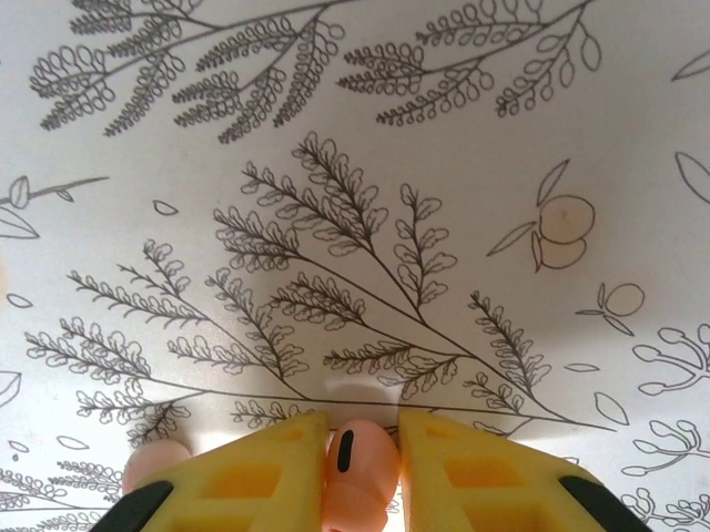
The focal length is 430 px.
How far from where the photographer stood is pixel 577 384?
0.285ft

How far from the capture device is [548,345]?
0.273ft

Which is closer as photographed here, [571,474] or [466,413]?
[571,474]

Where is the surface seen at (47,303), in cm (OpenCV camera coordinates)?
(-6.1, 0.7, 8.4)

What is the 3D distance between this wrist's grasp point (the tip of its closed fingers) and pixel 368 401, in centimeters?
0.8

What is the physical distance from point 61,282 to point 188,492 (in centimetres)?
4.8

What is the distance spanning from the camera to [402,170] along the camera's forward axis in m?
0.071

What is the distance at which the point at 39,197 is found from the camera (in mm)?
75

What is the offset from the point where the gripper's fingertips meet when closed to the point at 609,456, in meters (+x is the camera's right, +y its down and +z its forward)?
(0.054, 0.006, 0.001)

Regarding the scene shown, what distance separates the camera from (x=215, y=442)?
3.81 inches

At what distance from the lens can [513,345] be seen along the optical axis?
8.4 centimetres

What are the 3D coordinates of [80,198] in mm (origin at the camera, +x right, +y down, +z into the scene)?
(-48, -12, 75)

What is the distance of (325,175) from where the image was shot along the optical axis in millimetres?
72

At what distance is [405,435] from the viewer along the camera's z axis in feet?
0.259

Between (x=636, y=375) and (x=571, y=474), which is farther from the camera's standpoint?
(x=636, y=375)

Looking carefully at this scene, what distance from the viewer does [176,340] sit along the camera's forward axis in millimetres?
86

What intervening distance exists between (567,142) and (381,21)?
34 millimetres

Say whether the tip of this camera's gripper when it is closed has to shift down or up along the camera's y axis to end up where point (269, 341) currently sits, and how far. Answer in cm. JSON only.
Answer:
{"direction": "up", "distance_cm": 2.1}

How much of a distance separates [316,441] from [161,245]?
4.5 centimetres

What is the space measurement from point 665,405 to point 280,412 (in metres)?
0.080

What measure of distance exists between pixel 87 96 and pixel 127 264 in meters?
0.029

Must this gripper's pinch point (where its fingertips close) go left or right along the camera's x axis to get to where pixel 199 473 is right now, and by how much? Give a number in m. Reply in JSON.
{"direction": "left", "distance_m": 0.025}

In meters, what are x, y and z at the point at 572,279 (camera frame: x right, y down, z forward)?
(0.039, 0.003, 0.078)

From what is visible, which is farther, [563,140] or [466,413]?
[466,413]
